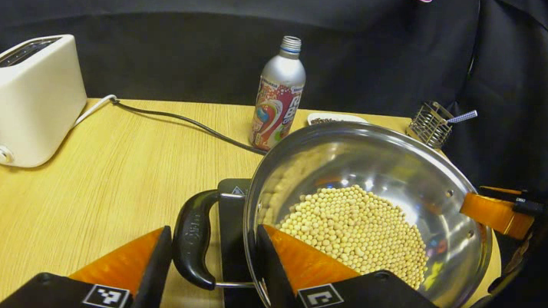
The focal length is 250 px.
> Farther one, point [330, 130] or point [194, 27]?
Point [194, 27]
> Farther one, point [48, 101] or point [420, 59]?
Point [420, 59]
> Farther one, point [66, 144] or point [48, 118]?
Point [66, 144]
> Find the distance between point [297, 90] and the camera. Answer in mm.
Approx. 322 mm
